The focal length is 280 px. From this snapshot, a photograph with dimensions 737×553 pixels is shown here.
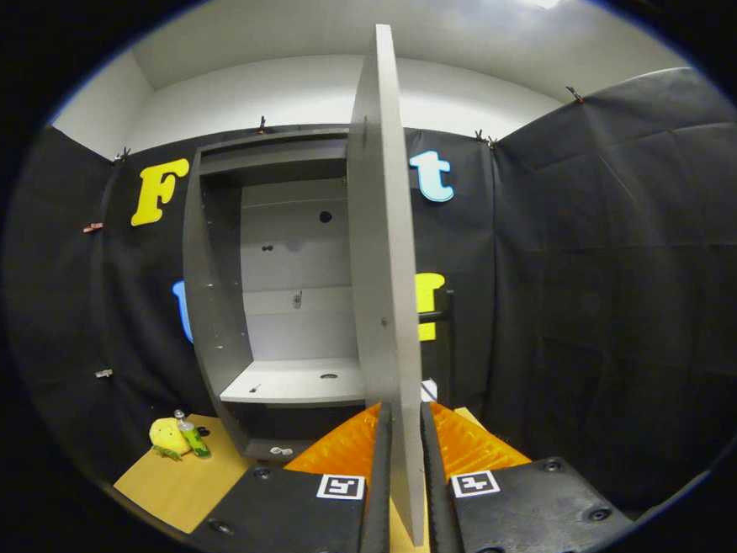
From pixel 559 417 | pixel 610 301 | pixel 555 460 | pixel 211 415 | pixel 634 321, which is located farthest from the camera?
pixel 211 415

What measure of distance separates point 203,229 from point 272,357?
0.461 m

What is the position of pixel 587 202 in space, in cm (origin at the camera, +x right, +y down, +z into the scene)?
(64.3, -26.8, 60.4)

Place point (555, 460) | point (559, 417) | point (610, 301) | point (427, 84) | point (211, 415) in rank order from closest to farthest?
1. point (555, 460)
2. point (610, 301)
3. point (559, 417)
4. point (211, 415)
5. point (427, 84)

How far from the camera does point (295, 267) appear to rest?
0.762 meters

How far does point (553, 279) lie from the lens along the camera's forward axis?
78.9 centimetres

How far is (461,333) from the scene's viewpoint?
1.079 metres

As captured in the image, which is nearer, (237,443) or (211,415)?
(237,443)

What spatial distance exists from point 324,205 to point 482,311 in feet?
2.629

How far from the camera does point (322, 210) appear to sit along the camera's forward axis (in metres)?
0.765

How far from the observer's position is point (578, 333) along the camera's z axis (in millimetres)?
665

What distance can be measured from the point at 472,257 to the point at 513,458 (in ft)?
3.566

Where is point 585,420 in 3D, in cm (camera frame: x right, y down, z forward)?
(69.2, 54.3, 56.8)

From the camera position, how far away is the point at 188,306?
0.438 meters

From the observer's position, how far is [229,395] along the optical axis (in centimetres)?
47.5

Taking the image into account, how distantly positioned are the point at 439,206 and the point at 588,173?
59.7 cm

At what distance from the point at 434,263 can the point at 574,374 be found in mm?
707

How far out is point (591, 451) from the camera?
48.6 centimetres

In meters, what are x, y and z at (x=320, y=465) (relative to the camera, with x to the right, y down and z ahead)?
(-0.020, 0.078, 0.076)

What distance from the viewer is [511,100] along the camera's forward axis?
1112 millimetres

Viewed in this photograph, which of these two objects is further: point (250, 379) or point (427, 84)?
point (427, 84)

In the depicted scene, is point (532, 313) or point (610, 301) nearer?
point (610, 301)

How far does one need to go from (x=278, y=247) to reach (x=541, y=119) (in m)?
1.046
